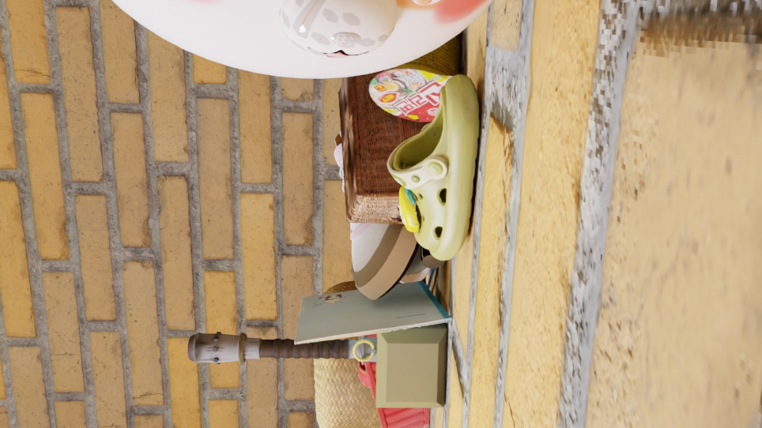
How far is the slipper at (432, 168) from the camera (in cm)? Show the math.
Edges: (457, 75), (437, 260)
True span across the line of sight: about 17.5 cm
Apparent span = sqrt((457 - 437)^2 + (260 - 75)^2) = 186 px
Focal length: about 730 px
Distance from the camera = focal length * true span / apparent span = 730 * 17.5 / 186 = 68.7 cm
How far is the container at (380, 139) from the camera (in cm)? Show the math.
Edges: (374, 74), (380, 223)
True span across the line of sight: about 17.8 cm
Apparent span = sqrt((380 - 374)^2 + (223 - 74)^2) = 149 px
Distance from the camera = focal length * true span / apparent span = 730 * 17.8 / 149 = 87.2 cm
